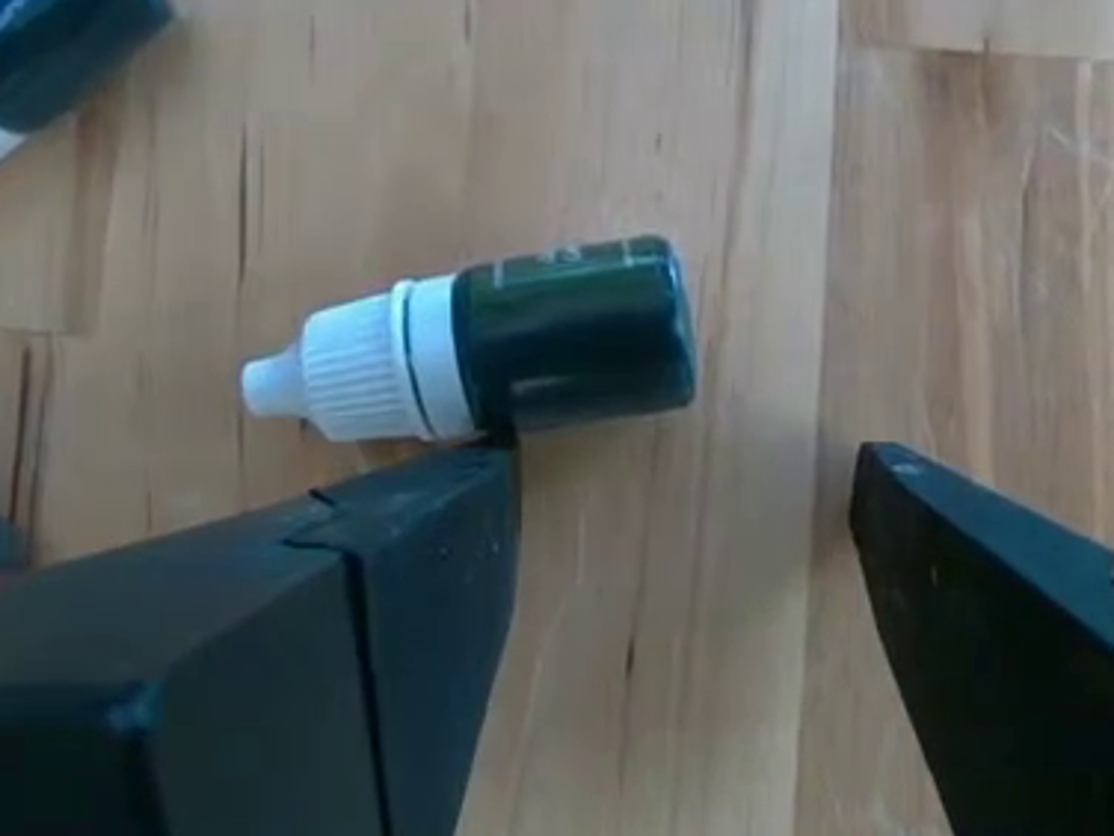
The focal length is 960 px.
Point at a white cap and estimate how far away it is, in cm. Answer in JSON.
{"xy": [365, 375], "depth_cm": 10.3}
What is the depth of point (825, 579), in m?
0.112
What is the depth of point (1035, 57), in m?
0.118
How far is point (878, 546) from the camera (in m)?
0.098
